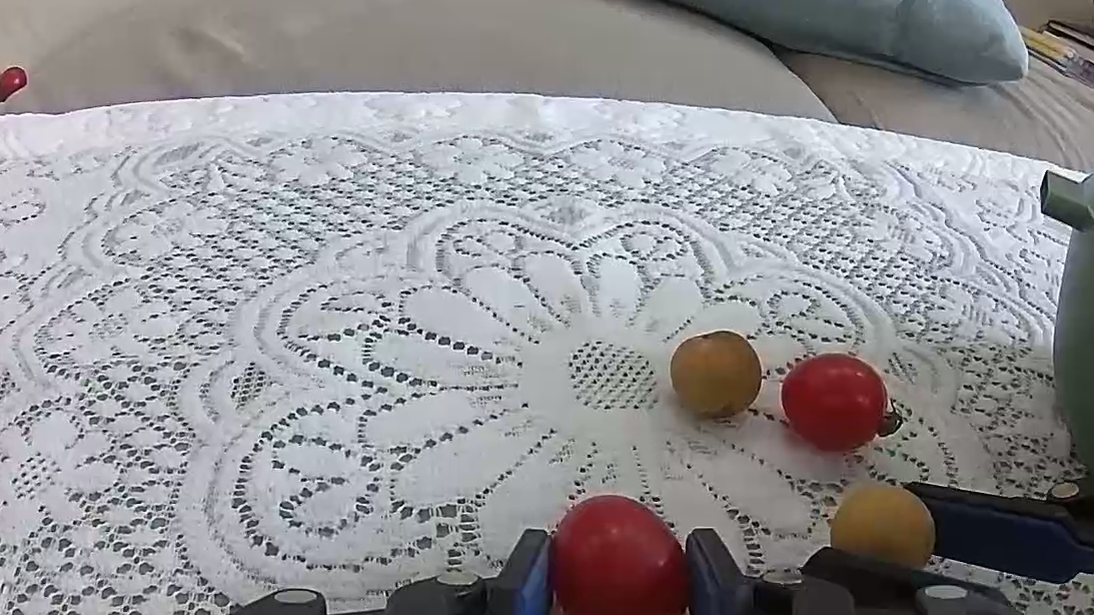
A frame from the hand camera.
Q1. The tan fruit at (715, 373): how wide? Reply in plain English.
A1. Roughly 27 mm.

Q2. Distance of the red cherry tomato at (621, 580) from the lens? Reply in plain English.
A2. Depth: 138 mm.

